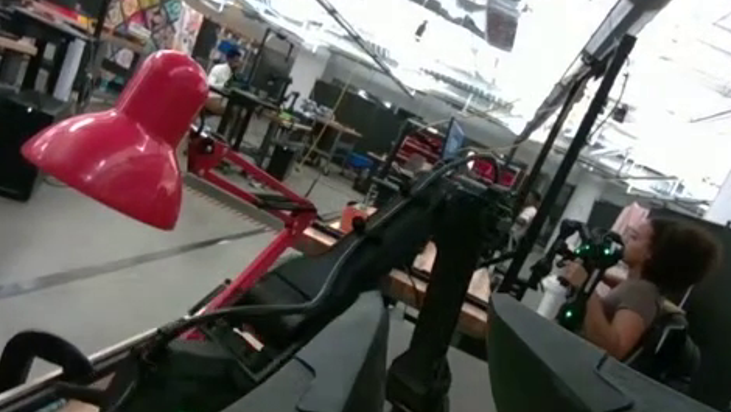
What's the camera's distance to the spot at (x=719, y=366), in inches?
125.7 inches

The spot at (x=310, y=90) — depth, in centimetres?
598.3 centimetres

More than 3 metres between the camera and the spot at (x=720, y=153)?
yes

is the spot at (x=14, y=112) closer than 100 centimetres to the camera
no

